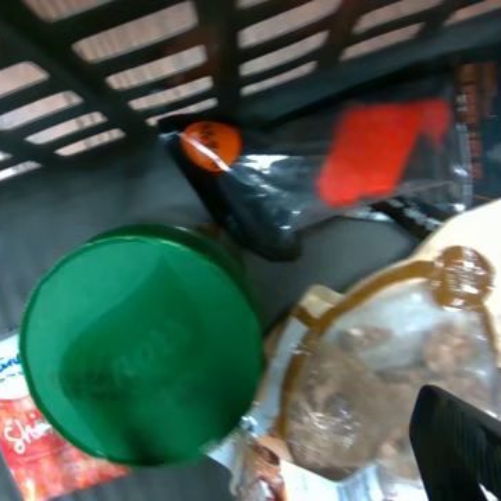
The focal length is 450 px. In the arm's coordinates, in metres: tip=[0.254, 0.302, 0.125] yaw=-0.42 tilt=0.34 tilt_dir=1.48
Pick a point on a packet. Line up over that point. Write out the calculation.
Packet: at (368, 148)
Going straight down, the gripper lands at: (193, 370)
Gap right in the image: about 0.056 m
Gap up in the image: about 0.062 m
Image right, in the arm's axes = (cos(yaw), sin(yaw)) = (cos(-0.42), sin(-0.42)) = (0.913, -0.408)
Image up, in the arm's axes = (-sin(yaw), cos(yaw)) = (0.408, 0.913)
Move = gap right * image right + gap up * image up = 0.056 * (0.913, -0.408) + 0.062 * (0.408, 0.913) = (0.076, 0.034) m
Target = tip + move = (0.254, 0.302) + (0.076, 0.034) = (0.330, 0.336) m
Distance to move = sqrt(0.076^2 + 0.034^2) = 0.083 m
Already lined up (within 0.02 m)? 0.083 >= 0.02, so no
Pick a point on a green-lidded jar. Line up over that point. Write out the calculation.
Green-lidded jar: at (141, 355)
Going straight down, the gripper lands at: (193, 370)
Gap right in the image: about -0.014 m
Gap up in the image: about 0.004 m
Image right, in the arm's axes = (cos(yaw), sin(yaw)) = (cos(-0.42), sin(-0.42)) = (0.913, -0.408)
Image up, in the arm's axes = (-sin(yaw), cos(yaw)) = (0.408, 0.913)
Move = gap right * image right + gap up * image up = -0.014 * (0.913, -0.408) + 0.004 * (0.408, 0.913) = (-0.011, 0.009) m
Target = tip + move = (0.254, 0.302) + (-0.011, 0.009) = (0.243, 0.311) m
Distance to move = sqrt((-0.011)^2 + 0.009^2) = 0.014 m
Already lined up (within 0.02 m)? 0.014 < 0.02, so yes
